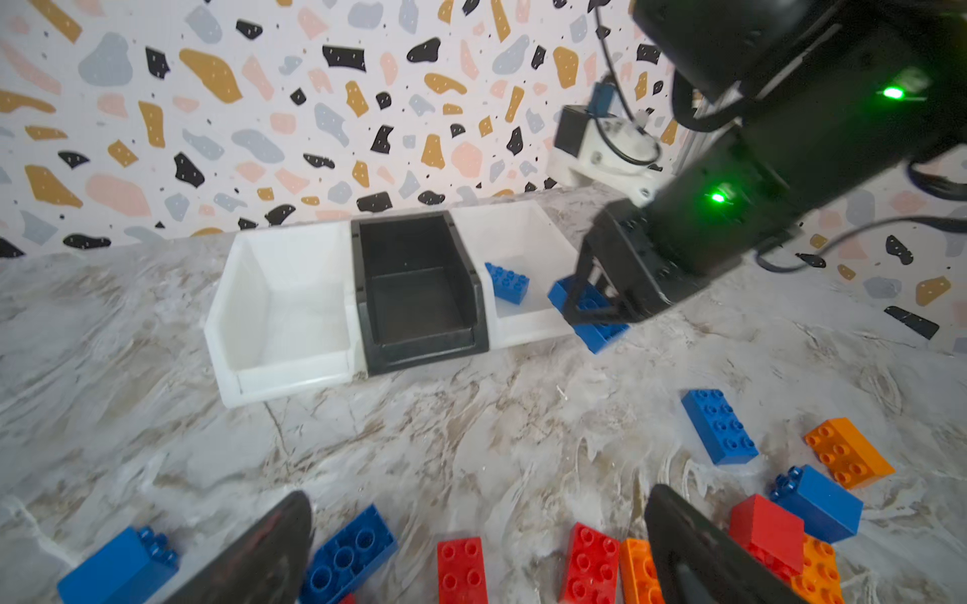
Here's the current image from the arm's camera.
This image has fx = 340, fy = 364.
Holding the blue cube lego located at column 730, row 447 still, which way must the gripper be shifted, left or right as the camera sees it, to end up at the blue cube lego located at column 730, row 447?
right
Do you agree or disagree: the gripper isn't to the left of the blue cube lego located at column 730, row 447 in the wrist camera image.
disagree
